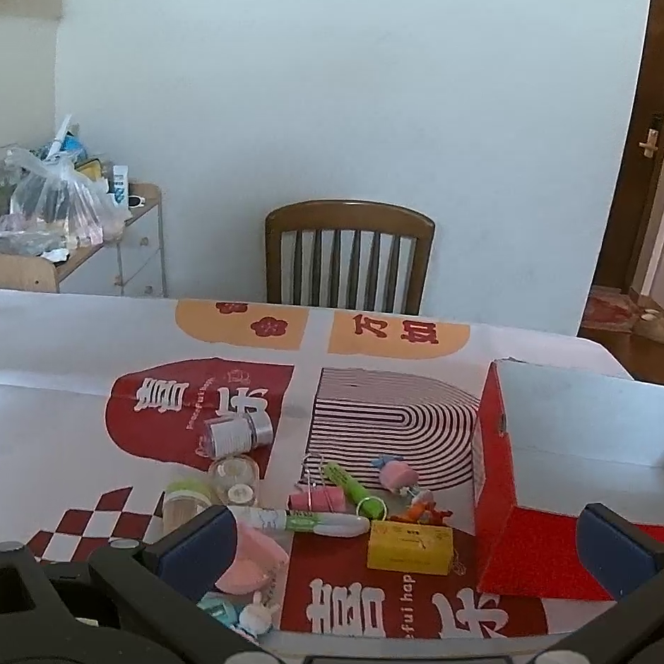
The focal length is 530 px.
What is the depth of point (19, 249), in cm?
77.9
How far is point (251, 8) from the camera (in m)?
1.057
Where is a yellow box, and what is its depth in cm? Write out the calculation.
Location: (399, 548)
Opposite edges: (369, 544), (452, 551)
Apparent span = sqrt((452 - 369)^2 + (551 - 544)^2) = 83 px
Physical span: about 6.9 cm
Distance from the camera = focal length * physical span / apparent span = 530 * 6.9 / 83 = 44.1 cm
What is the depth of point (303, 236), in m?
1.392
